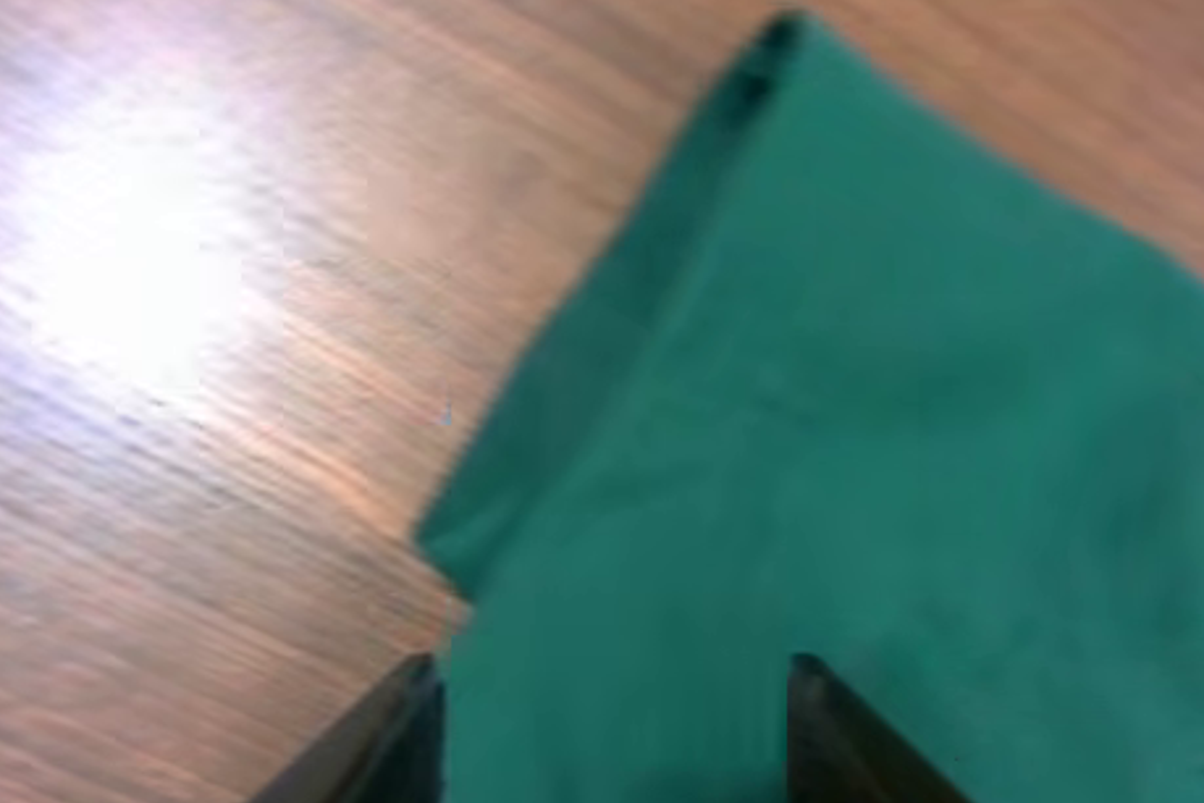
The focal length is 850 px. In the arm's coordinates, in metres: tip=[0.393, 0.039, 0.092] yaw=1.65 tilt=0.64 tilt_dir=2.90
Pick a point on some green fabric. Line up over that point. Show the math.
Green fabric: at (895, 436)
Where the gripper would land: (516, 609)
Offset right in the picture ~ 0.094 m
Offset up in the picture ~ 0.041 m
Picture right, in the arm's axes = (cos(yaw), sin(yaw)) = (cos(1.65), sin(1.65)) = (-0.079, 0.997)
Picture up, in the arm's axes = (-sin(yaw), cos(yaw)) = (-0.997, -0.079)
Move = offset right * picture right + offset up * picture up = 0.094 * (-0.079, 0.997) + 0.041 * (-0.997, -0.079) = (-0.048, 0.090) m
Goal = tip + move = (0.393, 0.039) + (-0.048, 0.090) = (0.345, 0.129) m
Length of the move = sqrt((-0.048)**2 + 0.090**2) = 0.102 m
Lined up before the move (within 0.02 m)? 0.102 >= 0.02, so no
